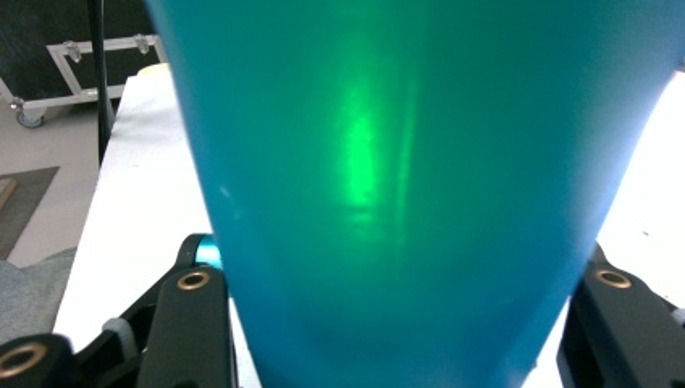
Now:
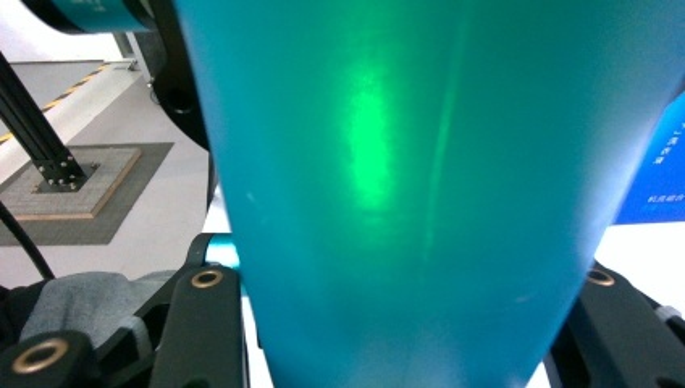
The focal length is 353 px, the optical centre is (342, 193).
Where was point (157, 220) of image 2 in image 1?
[52, 252]
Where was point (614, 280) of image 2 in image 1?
on the gripper
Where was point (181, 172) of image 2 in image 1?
[74, 195]
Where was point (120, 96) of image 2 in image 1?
out of view
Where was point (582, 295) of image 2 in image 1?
on the gripper
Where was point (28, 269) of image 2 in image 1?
out of view
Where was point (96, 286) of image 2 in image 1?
out of view
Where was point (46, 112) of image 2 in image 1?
out of view
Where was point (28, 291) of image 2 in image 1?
out of view
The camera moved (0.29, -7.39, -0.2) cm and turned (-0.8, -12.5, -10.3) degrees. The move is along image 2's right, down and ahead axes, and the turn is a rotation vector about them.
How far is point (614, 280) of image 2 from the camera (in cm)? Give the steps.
Same point in image 1: it moves with the camera, so can't triangulate
Depth: about 7.4 cm
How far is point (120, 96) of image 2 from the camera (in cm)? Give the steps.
Same point in image 1: out of view, so can't triangulate
Depth: about 216.1 cm
